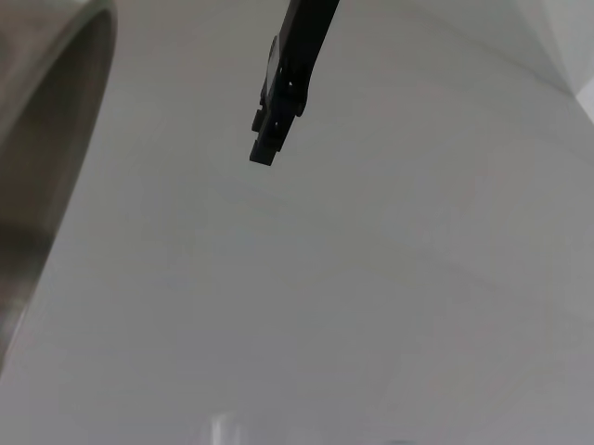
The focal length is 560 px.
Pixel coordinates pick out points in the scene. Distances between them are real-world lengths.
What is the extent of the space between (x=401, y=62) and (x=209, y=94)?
21.3 cm

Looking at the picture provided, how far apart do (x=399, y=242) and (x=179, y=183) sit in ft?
0.61

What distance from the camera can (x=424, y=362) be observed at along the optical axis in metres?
0.43

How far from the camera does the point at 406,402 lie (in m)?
0.42

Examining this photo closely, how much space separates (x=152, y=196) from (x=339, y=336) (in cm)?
17.4

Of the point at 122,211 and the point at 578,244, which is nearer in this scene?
the point at 122,211

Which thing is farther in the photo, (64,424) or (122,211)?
(122,211)

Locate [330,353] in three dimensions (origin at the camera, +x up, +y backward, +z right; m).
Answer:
(-0.095, -0.413, 0.020)

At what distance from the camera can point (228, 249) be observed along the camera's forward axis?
42.1 centimetres

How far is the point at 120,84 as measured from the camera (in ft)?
1.46

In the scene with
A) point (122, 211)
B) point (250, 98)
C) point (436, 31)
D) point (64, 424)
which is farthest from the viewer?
point (436, 31)

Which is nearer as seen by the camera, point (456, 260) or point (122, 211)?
point (122, 211)

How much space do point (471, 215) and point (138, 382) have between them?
1.048 ft

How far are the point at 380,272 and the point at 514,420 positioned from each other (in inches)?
6.29

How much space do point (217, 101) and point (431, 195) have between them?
8.03 inches

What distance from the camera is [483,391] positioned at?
17.74 inches

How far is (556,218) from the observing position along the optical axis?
22.12 inches

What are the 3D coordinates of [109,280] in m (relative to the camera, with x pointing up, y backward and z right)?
(-0.039, -0.385, -0.132)

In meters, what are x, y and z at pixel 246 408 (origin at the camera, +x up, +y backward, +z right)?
(-0.125, -0.382, -0.038)

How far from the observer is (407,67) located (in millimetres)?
574

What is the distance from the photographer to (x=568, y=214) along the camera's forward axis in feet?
1.87

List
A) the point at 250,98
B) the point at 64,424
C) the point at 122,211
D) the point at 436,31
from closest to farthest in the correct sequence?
the point at 64,424
the point at 122,211
the point at 250,98
the point at 436,31

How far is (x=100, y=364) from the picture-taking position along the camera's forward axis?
36.0 cm
